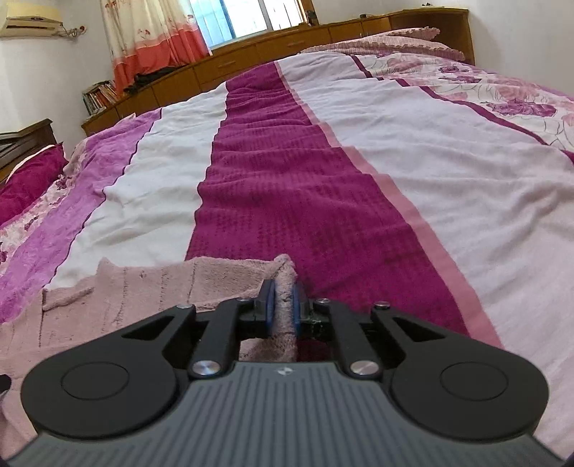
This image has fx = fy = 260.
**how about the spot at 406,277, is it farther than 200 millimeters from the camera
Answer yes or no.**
No.

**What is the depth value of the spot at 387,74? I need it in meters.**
The camera is 0.563 meters from the spot at 387,74.

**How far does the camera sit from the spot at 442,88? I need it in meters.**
Estimated at 0.373 meters.

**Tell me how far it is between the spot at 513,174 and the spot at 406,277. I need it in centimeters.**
It's about 14.3 centimeters.

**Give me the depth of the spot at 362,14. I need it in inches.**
Roughly 78.8 inches from the viewpoint.

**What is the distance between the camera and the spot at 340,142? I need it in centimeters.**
Maybe 31.3 centimeters.

